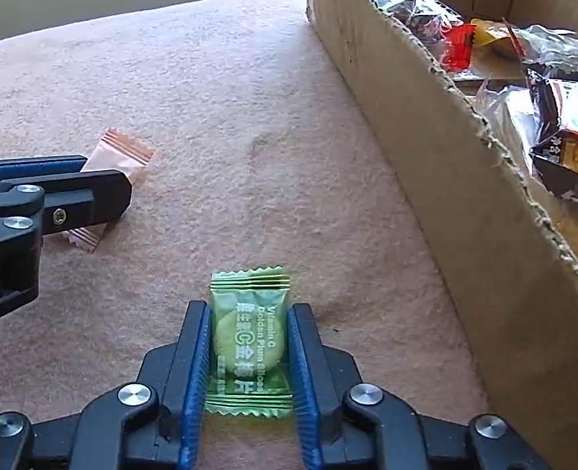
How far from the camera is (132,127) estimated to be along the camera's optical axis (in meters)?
0.176

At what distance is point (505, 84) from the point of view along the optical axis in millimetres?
197

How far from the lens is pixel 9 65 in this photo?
0.207m

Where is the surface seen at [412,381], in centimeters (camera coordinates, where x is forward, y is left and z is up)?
(11.6, -3.7, -4.4)

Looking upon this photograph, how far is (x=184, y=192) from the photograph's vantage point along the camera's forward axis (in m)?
0.155

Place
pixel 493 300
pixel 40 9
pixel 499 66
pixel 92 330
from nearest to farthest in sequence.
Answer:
pixel 493 300 < pixel 92 330 < pixel 499 66 < pixel 40 9

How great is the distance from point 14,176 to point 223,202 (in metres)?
0.076

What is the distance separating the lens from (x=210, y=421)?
0.108m

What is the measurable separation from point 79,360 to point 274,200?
89 mm

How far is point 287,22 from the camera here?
0.226 meters

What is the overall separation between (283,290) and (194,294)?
0.029 metres

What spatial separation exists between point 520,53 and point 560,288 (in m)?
0.158

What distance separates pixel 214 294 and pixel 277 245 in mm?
30

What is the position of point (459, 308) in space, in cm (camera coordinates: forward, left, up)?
(12.5, -5.5, -2.4)

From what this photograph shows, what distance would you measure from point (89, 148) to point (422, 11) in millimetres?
158

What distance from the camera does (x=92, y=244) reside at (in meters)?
0.141

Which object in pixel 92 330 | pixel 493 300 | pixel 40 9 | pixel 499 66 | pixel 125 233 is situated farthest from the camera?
pixel 40 9

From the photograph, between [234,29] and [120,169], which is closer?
[120,169]

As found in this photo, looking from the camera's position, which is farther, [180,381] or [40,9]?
[40,9]

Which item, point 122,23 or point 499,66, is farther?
point 122,23

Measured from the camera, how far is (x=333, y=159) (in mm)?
166

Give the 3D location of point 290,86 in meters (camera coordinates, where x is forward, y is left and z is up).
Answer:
(0.192, -0.002, 0.071)

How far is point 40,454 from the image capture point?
0.060 meters
